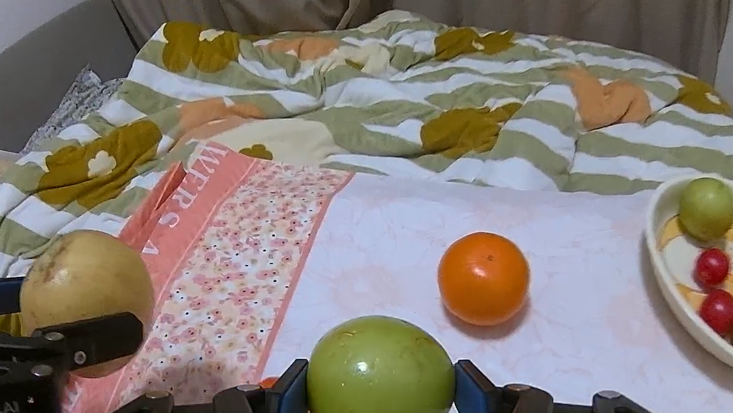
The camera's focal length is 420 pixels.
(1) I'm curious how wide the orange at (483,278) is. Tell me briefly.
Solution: The breadth of the orange at (483,278) is about 2.2 inches.
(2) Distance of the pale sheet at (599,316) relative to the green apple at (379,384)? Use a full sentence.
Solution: Measured in 3D, the distance from the green apple at (379,384) to the pale sheet at (599,316) is 8.0 inches.
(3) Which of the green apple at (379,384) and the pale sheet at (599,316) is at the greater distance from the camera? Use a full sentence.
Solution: Of the green apple at (379,384) and the pale sheet at (599,316), the one sitting further away is the pale sheet.
